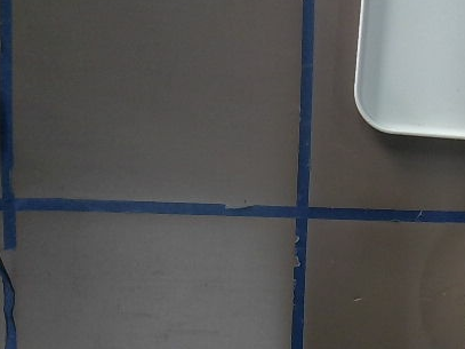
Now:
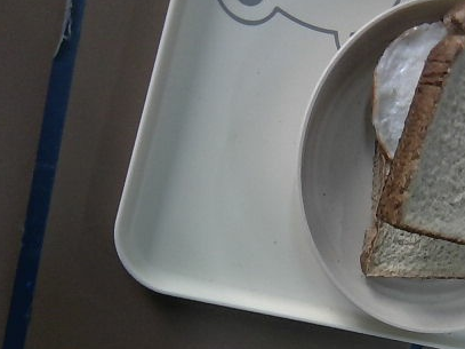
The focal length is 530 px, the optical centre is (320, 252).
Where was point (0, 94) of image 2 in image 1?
[276, 25]
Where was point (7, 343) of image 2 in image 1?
[299, 183]
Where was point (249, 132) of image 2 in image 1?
[426, 14]
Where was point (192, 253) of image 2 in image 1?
[402, 105]
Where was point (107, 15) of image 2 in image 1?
out of view
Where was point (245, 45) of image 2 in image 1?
out of view
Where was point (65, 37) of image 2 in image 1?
out of view
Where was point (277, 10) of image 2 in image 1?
out of view
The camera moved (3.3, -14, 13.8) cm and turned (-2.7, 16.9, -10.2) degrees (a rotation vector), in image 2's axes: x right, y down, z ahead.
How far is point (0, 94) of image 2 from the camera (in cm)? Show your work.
Match in image 1: (276, 25)
Lens distortion: small
With the camera's turn undone = (276, 25) rotated by (2.7, -16.9, 10.2) degrees = (156, -39)
Shift in x = 156 − 0 = 156 px
Pixels from centre = 156 − 320 = -164 px
Depth = (focal length × move right − pixels from centre × move ahead) ÷ shift = (530 × 3.3 − (-164) × 13.8) ÷ 156 = (1749 − (-2263.2)) ÷ 156 = 4012.2 ÷ 156 = 25.7 cm
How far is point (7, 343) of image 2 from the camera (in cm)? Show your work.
Match in image 1: (299, 183)
Lens distortion: small
With the camera's turn undone = (299, 183) rotated by (2.7, -16.9, 10.2) degrees = (152, 136)
Shift in y = 136 − 343 = -207 px
Pixels from centre = 136 − 252 = -116 px
Depth = (focal length × move down − pixels from centre × move ahead) ÷ shift = (530 × (-14) − (-116) × 13.8) ÷ (-207) = (-7420 − (-1600.8)) ÷ (-207) = -5819.2 ÷ (-207) = 28.1 cm
